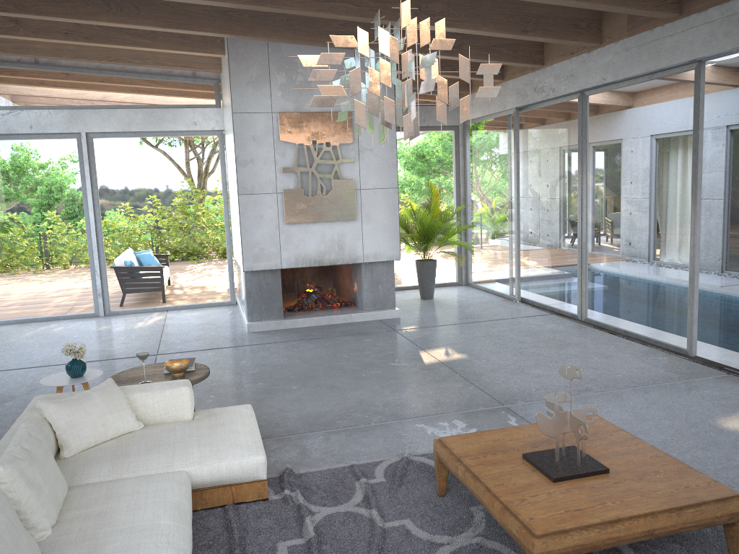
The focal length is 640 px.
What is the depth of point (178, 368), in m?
4.620
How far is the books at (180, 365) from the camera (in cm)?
490.5
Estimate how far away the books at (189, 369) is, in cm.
490.7
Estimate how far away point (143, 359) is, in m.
4.450
